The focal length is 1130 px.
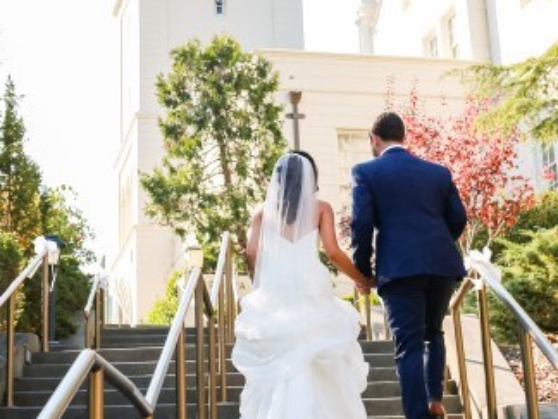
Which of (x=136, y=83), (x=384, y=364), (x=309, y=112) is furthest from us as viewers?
(x=136, y=83)

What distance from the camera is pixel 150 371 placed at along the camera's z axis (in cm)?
958

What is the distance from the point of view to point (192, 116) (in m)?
20.1

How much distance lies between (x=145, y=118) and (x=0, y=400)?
76.6ft

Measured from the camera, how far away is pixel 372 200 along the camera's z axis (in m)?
6.30

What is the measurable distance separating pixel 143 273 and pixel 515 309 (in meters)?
24.4

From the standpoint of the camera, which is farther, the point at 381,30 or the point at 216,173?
the point at 381,30

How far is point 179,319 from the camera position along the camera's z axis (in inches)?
235

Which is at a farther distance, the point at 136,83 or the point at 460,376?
the point at 136,83

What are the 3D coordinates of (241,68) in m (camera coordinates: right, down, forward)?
(-0.66, -2.53, 20.29)

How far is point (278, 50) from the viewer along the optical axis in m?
25.2

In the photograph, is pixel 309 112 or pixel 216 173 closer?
pixel 216 173

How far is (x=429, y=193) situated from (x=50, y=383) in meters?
4.17

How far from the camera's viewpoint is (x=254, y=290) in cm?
649

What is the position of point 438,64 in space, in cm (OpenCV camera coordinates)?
(353, -325, 2588)

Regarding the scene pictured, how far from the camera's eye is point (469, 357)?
789 cm

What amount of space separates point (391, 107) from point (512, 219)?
697 centimetres

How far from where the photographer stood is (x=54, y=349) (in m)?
11.2

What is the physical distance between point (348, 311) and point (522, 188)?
12429 mm

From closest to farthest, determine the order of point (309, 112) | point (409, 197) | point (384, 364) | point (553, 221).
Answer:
point (409, 197), point (384, 364), point (553, 221), point (309, 112)

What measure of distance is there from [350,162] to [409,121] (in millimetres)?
6681

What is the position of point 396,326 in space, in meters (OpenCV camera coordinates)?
(0.61, 0.61, 6.09)

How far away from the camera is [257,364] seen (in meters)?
6.02
